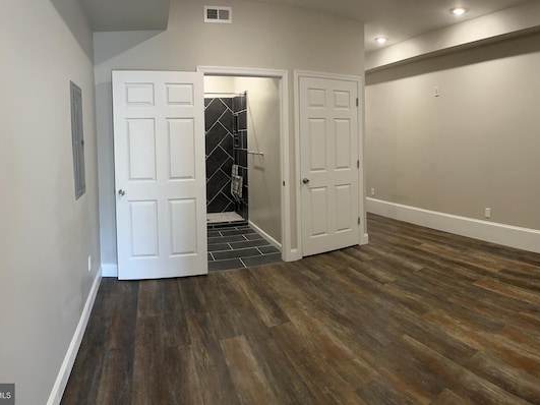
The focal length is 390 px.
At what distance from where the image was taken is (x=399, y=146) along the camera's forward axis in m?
6.58

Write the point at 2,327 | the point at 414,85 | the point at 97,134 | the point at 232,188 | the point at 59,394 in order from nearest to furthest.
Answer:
1. the point at 2,327
2. the point at 59,394
3. the point at 97,134
4. the point at 414,85
5. the point at 232,188

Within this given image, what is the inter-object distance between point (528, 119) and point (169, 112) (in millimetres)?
4147

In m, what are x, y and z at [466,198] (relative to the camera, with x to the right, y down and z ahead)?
(2.75, -0.05, 5.44)

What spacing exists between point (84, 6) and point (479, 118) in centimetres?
477

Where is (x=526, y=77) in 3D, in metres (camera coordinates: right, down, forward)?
(3.05, -1.48, 4.61)

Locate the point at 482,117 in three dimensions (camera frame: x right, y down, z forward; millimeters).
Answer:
(2821, -1126, 5146)

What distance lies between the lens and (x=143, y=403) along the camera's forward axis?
6.65 ft

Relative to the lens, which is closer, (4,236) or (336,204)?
(4,236)

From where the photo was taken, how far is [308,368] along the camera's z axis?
7.64ft

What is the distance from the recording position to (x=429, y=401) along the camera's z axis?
2004mm

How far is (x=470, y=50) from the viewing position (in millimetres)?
5234

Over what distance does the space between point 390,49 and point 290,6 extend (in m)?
2.52

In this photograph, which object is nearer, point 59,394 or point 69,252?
point 59,394

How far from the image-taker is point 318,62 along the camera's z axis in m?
4.53

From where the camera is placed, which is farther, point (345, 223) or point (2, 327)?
point (345, 223)

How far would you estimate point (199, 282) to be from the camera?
387 cm

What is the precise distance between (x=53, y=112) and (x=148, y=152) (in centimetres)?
160

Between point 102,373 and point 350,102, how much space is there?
391 centimetres

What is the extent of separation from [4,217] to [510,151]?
17.4ft

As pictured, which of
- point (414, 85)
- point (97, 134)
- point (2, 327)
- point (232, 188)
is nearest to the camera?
point (2, 327)

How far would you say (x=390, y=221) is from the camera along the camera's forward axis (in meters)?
6.57

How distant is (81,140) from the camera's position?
3.15 metres
